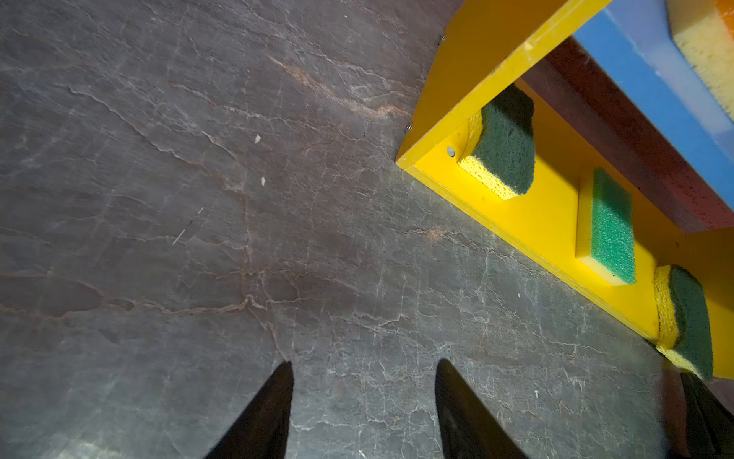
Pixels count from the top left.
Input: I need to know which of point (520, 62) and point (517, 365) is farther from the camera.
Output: Point (517, 365) lies farther out.
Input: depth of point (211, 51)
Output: Roughly 18.1cm from the viewpoint.
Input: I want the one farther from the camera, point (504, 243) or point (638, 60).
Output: It would be point (504, 243).
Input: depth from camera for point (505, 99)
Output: I'd estimate 25.5cm.
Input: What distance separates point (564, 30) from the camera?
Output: The camera is 11.0cm from point (564, 30).
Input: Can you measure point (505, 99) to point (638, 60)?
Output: It's about 15.6cm.
